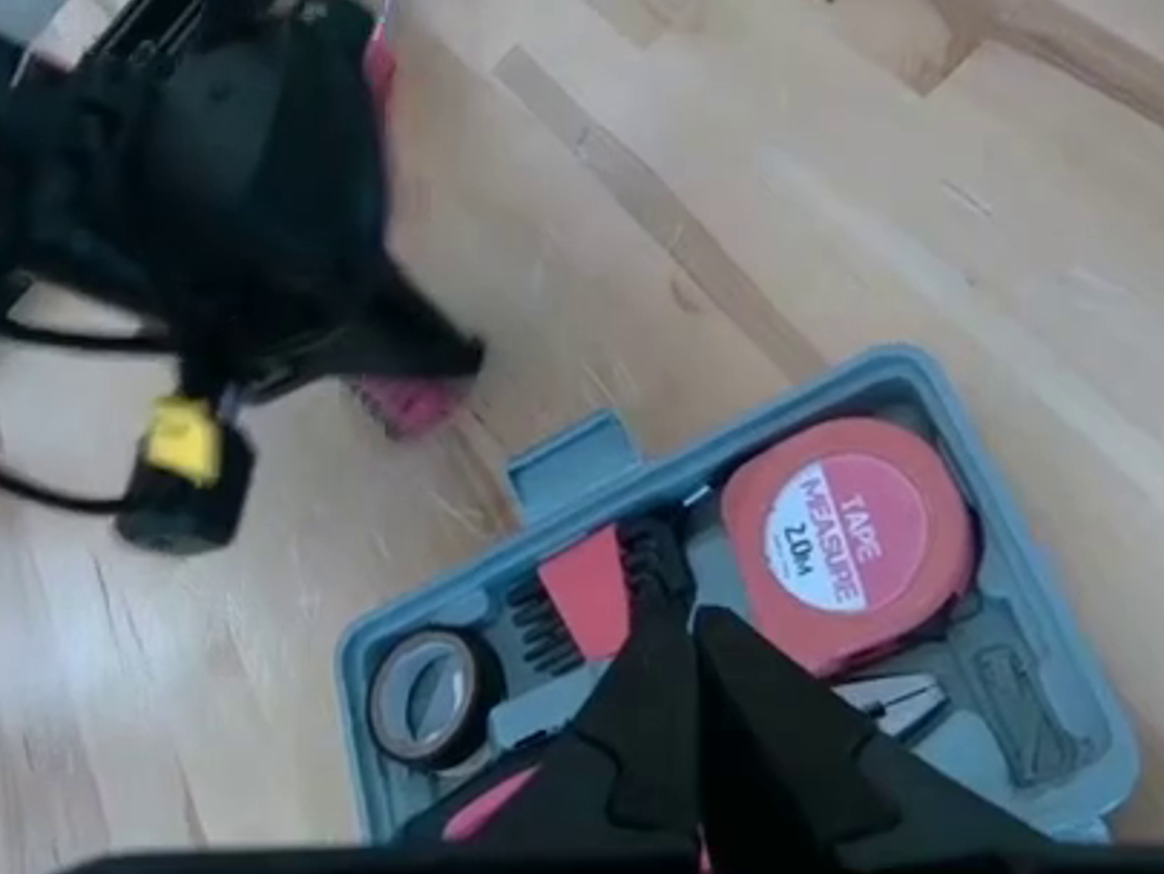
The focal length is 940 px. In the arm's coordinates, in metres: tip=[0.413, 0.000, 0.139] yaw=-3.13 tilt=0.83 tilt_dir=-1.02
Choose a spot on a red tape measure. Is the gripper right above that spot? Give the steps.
Red tape measure: at (846, 550)
Where the gripper would land: (945, 756)
Offset right in the picture ≈ -0.013 m
Offset up in the picture ≈ 0.047 m
Picture right, in the arm's axes = (cos(yaw), sin(yaw)) = (cos(-3.13), sin(-3.13)) = (-1.000, -0.012)
Picture up, in the arm's axes = (-sin(yaw), cos(yaw)) = (0.012, -1.000)
Move = offset right × picture right + offset up × picture up = -0.013 × (-1.000, -0.012) + 0.047 × (0.012, -1.000) = (0.014, -0.047) m
New position = tip + move = (0.413, 0.000) + (0.014, -0.047) = (0.427, -0.047) m
Length of the move = √(0.014² + (-0.047)²) = 0.049 m
Lined up (within 0.02 m)? 0.049 ≥ 0.02, so no
